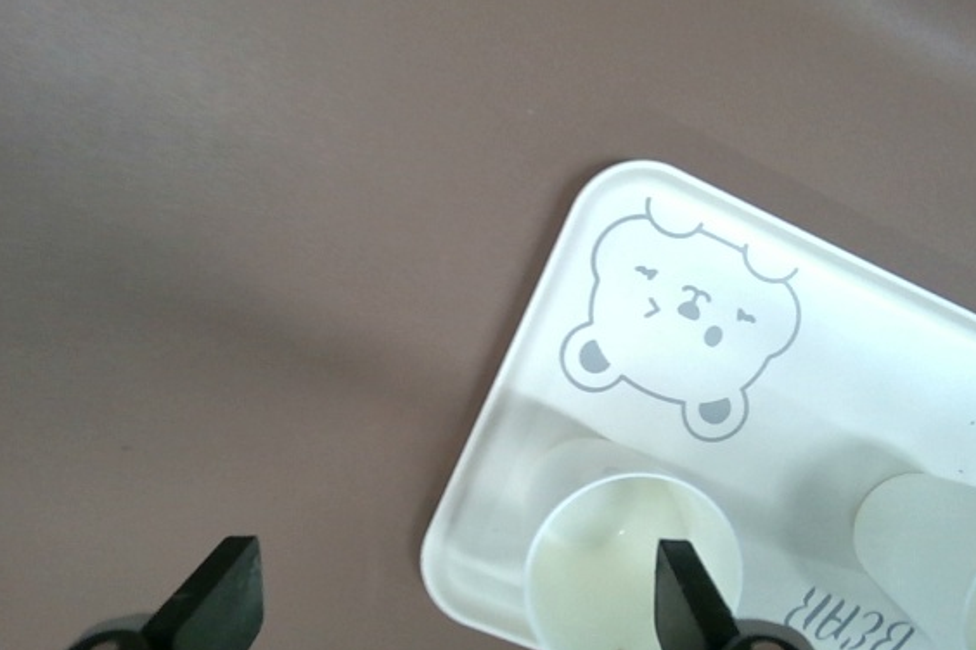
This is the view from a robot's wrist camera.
If the image centre were the origin and the x-axis pointed right, would the cup @ <957, 552>'s x value be positive or negative?
positive
Suppose a check flags an error unless the cup @ <957, 552> sits left of the gripper from the camera's view. Would the check pass?
no
